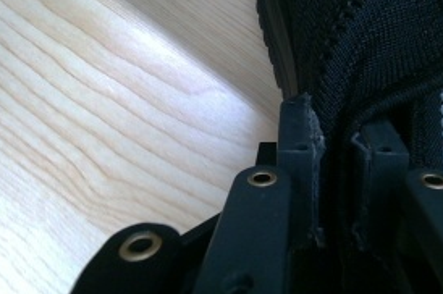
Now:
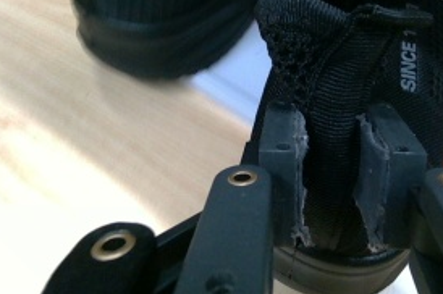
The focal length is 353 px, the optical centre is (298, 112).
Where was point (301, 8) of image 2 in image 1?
moved
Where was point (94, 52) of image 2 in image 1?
out of view
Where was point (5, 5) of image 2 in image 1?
out of view
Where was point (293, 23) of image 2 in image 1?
moved
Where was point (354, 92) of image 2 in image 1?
moved
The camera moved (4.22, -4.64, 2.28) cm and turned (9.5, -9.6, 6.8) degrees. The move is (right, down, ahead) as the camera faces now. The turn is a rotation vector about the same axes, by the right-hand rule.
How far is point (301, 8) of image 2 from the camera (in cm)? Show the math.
Same point in image 1: it moved, so can't triangulate
Estimated depth ≈ 8.9 cm
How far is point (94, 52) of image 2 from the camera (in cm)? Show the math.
Same point in image 1: out of view, so can't triangulate
Estimated depth ≈ 19.4 cm
